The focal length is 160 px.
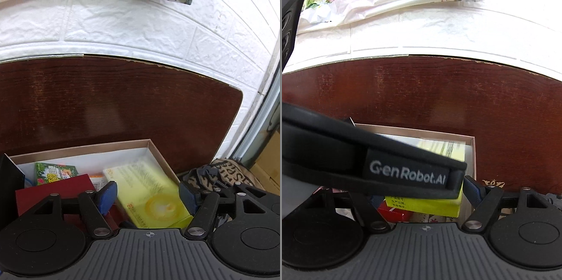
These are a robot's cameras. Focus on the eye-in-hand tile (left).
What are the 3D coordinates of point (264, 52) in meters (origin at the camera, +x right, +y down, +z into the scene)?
(0.386, -0.285, 0.335)

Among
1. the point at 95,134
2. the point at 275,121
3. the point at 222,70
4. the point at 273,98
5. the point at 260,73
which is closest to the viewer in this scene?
the point at 95,134

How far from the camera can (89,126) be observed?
20.6 centimetres

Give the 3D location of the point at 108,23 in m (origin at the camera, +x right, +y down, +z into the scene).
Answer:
(-0.042, -0.147, 0.161)

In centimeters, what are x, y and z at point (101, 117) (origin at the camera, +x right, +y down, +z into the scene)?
(-5.1, -2.9, 20.6)

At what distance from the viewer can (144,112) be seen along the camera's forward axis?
0.763ft

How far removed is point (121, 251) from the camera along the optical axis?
0.160 ft

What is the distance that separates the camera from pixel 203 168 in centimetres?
37.4

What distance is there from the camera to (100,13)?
14.8cm

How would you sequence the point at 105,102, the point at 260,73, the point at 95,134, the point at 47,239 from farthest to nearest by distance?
1. the point at 260,73
2. the point at 95,134
3. the point at 105,102
4. the point at 47,239

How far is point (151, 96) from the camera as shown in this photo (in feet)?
0.726

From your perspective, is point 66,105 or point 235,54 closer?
point 66,105

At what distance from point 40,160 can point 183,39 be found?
0.283 m

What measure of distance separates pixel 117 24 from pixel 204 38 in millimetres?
164

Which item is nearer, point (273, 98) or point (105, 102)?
point (105, 102)

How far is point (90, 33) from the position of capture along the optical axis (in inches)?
6.30

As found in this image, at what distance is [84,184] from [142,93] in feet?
0.449

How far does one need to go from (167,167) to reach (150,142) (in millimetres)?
52

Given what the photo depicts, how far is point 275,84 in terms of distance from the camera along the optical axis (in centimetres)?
45.5

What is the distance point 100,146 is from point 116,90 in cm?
8.1

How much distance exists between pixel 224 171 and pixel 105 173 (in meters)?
0.354

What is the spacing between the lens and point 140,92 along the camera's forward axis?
20.9 centimetres

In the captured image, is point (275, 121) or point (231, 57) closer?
point (231, 57)
